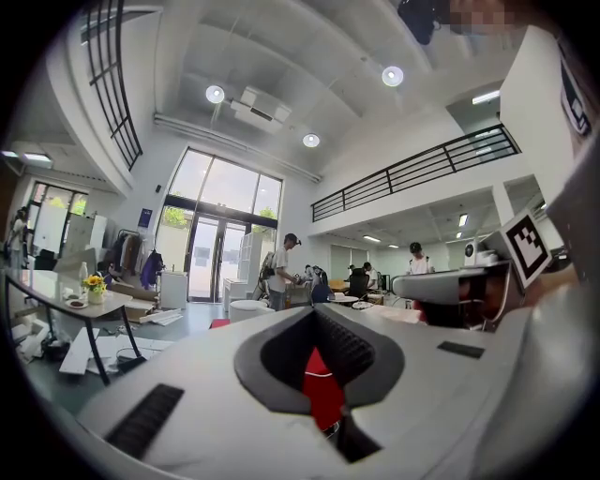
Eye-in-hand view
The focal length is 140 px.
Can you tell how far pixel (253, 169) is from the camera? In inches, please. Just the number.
179.5
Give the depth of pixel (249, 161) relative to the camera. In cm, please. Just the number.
421.1
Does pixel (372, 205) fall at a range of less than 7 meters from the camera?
Yes.
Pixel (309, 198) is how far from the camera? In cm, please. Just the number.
559.2
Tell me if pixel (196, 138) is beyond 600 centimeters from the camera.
No.
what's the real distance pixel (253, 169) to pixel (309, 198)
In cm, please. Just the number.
240.8
